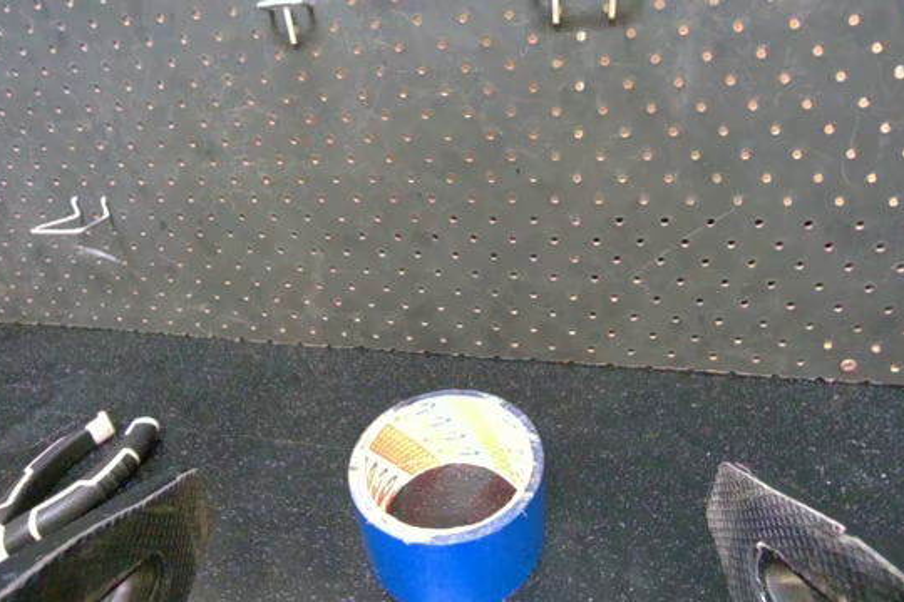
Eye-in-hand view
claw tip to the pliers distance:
31.7 centimetres
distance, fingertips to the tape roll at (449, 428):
19.0 centimetres
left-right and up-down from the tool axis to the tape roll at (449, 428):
left: 0.8 centimetres, down: 11.9 centimetres
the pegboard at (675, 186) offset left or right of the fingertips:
right: 11.9 centimetres
